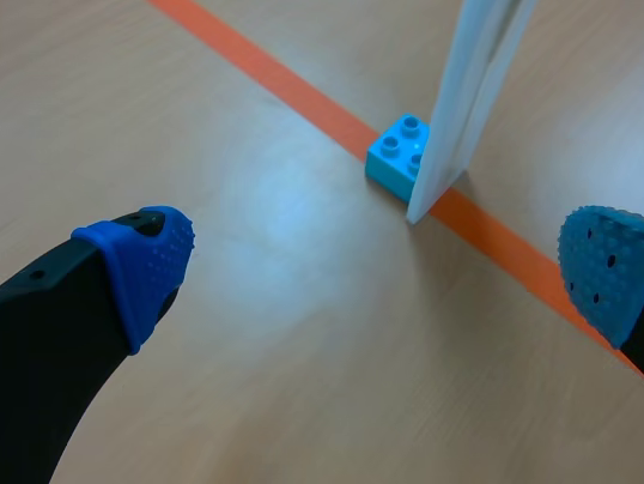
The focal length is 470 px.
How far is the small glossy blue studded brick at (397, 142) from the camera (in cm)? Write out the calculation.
Actual span ≈ 3.6 cm
Edges: (385, 188), (405, 114)
Apparent span = √((405 - 385)² + (188 - 114)²) = 77 px
Distance from the camera = focal length × actual span / apparent span = 470 × 3.6 / 77 = 22.0 cm
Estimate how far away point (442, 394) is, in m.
0.18
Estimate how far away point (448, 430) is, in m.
0.18
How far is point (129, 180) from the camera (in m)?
0.22
